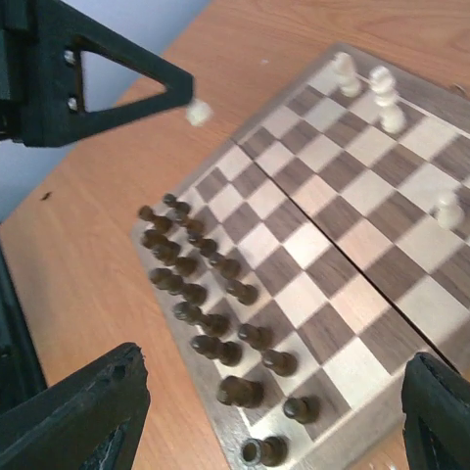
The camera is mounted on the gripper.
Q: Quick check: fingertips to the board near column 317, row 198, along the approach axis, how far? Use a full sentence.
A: To be level with the board near column 317, row 198, the gripper must still advance 20.9 centimetres.
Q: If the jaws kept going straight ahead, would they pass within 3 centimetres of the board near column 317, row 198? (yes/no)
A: no
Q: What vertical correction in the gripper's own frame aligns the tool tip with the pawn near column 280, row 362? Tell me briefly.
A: Go 10.6 centimetres down.
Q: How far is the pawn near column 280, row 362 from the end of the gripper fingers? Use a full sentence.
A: The straight-line distance between the gripper tips and the pawn near column 280, row 362 is 14.6 centimetres.
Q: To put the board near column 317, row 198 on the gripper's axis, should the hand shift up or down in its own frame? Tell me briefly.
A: Move the gripper down.
